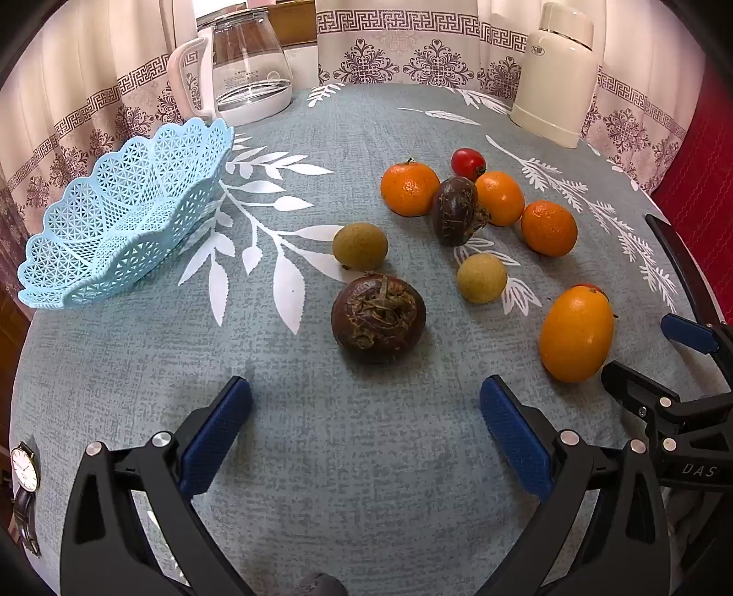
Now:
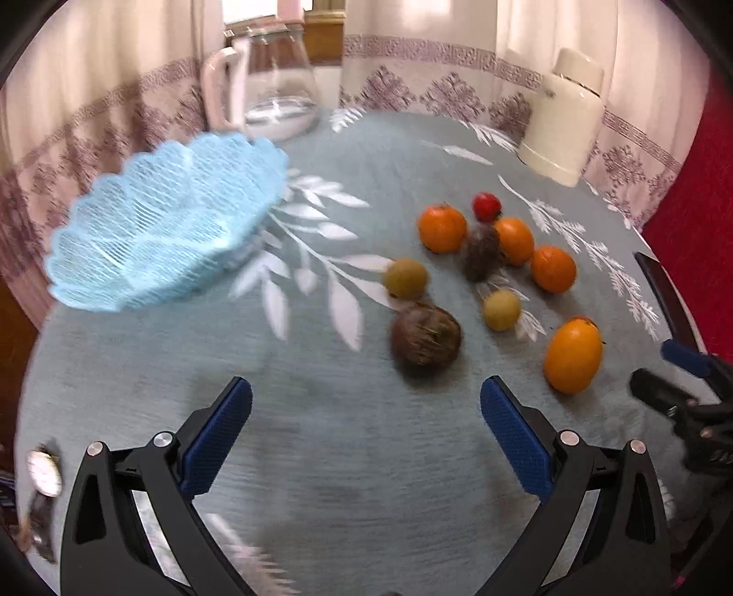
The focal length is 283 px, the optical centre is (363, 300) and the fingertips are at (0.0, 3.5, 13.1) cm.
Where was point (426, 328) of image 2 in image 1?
[370, 302]
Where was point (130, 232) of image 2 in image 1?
[100, 230]
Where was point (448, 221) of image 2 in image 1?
[415, 179]
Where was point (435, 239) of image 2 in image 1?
[401, 199]
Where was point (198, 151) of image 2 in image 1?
[161, 142]
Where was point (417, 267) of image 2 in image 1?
[374, 231]
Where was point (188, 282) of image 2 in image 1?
[131, 270]
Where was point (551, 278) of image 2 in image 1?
[545, 238]
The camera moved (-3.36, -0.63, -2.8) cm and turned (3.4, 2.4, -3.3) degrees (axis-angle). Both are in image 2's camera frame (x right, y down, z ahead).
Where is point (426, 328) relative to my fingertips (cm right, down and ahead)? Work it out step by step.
Same point in image 1: (370, 302)
Lens distortion: small
With the camera's turn undone = (370, 302) rotated by (-3.4, -2.4, 3.3) degrees = (358, 319)
Disparity in x = 358 - 426 = -68 px
Pixels from centre = 358 - 363 = -5 px
Depth = (focal length * move right - pixels from centre * move ahead) / disparity = (283 * (-3.36) - (-5) * (-2.8)) / (-68) = (-950.88 - 14) / (-68) = -964.88 / (-68) = 14.2 cm
Right of the camera = (x - centre x) * depth / focal length = (426 - 363) * 14.2 / 283 = 3.2 cm
Down from the camera = (y - centre y) * depth / focal length = (328 - 300) * 14.2 / 283 = 1.4 cm
From the fingertips = (right, down, depth) - fingertips = (3.2, 1.4, 14.2) - (0.0, 3.5, 13.1) = (3.2, -2.1, 1.1) cm
Would the fingertips close on that exact spot? no
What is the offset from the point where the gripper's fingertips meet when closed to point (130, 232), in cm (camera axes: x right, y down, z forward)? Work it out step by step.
Same point in image 1: (100, 230)
Lens distortion: too large to triangulate
Depth by eye ≈ 19.7 cm
Right of the camera ≈ -22.5 cm
Down from the camera ≈ -6.5 cm
From the fingertips = (right, down, depth) - fingertips = (-22.5, -6.5, 19.7) - (0.0, 3.5, 13.1) = (-22.5, -10.0, 6.6) cm
Would the fingertips close on that exact spot? no
